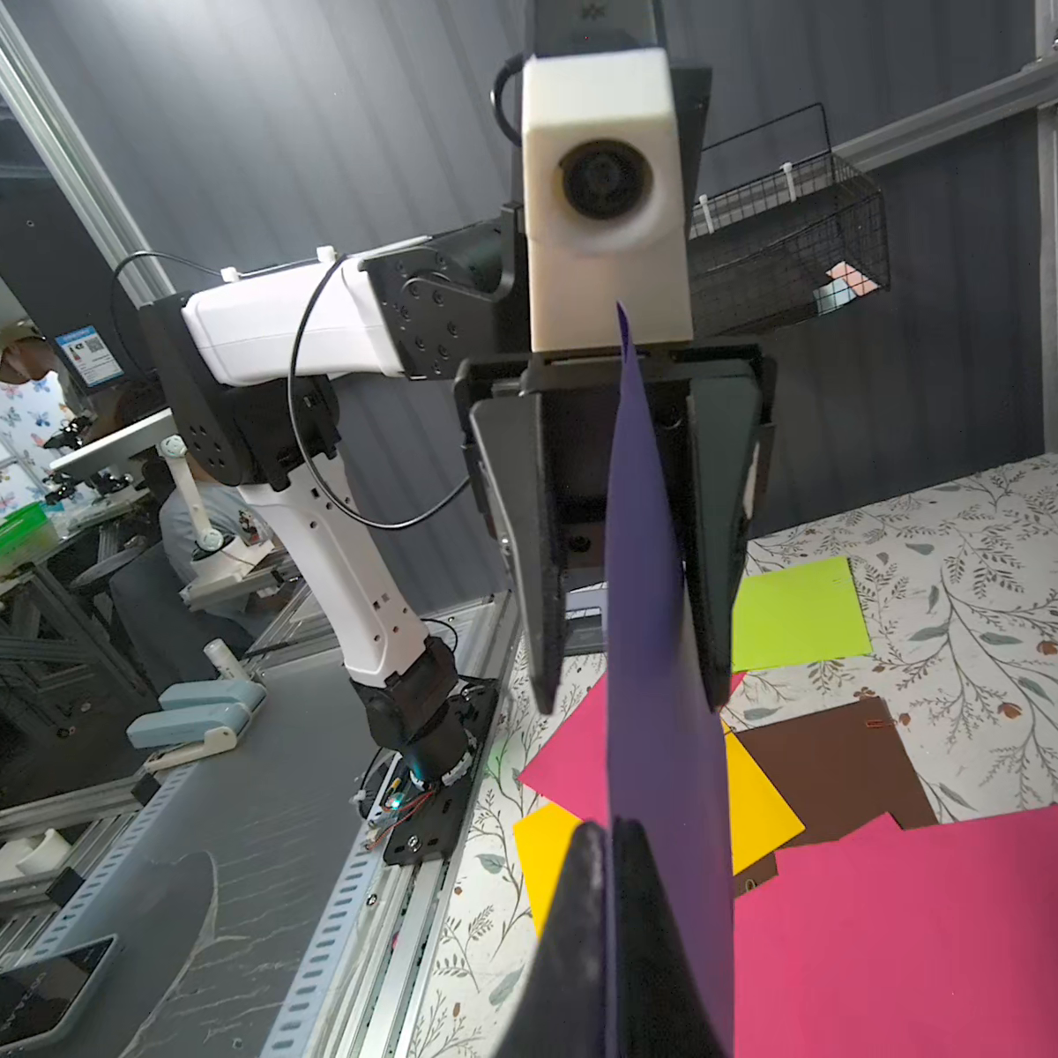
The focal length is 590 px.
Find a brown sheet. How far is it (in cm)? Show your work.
Pixel: (832, 762)
Edge pixels: (819, 712), (851, 830)
Apparent span = sqrt((851 - 819)^2 + (830 - 712)^2) = 122 px
Actual span: about 9.6 cm
Depth = focal length * actual span / apparent span = 590 * 9.6 / 122 = 46.4 cm
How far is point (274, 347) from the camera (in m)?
0.37
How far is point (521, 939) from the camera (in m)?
0.44
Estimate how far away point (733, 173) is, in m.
0.63
